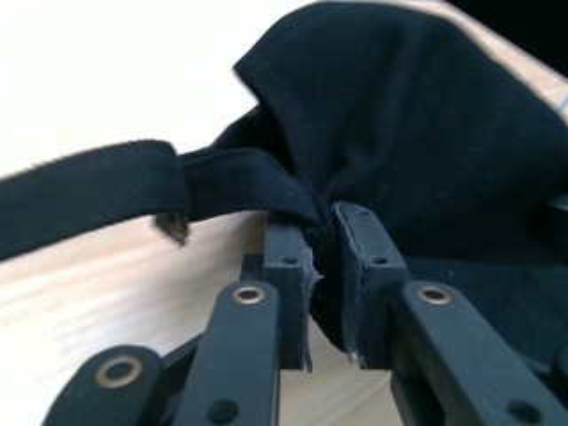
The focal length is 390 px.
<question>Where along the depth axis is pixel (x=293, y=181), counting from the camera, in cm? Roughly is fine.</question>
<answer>Maybe 12 centimetres.</answer>
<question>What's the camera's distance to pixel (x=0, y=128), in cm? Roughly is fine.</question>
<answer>24 centimetres, roughly.</answer>
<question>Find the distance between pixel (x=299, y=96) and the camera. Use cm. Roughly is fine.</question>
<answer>Somewhere near 13 centimetres.</answer>
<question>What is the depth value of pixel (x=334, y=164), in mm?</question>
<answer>Roughly 142 millimetres from the viewpoint.</answer>
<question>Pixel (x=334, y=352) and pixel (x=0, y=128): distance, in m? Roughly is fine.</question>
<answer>Estimated: 0.24 metres.</answer>
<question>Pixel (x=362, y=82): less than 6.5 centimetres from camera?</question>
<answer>No</answer>
